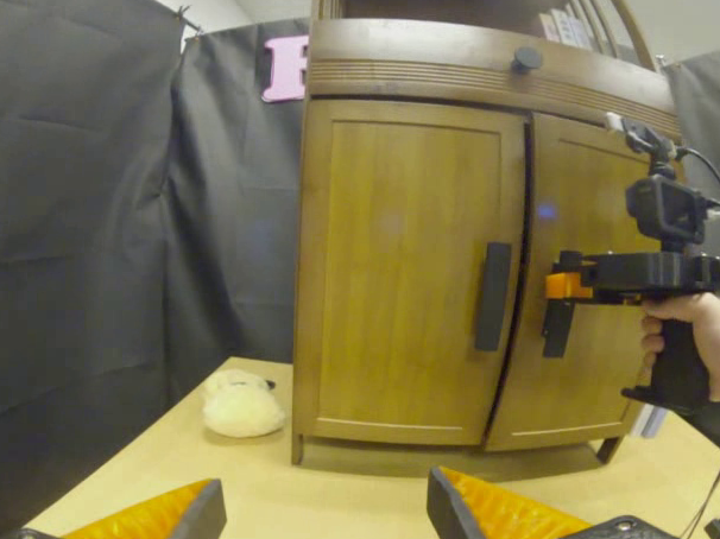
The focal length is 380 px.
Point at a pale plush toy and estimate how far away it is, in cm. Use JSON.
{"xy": [241, 410], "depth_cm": 67.1}
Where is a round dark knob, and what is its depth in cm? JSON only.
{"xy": [526, 57], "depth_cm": 32.9}
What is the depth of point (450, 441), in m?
0.500
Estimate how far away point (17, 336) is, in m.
0.745
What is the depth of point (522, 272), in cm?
42.8
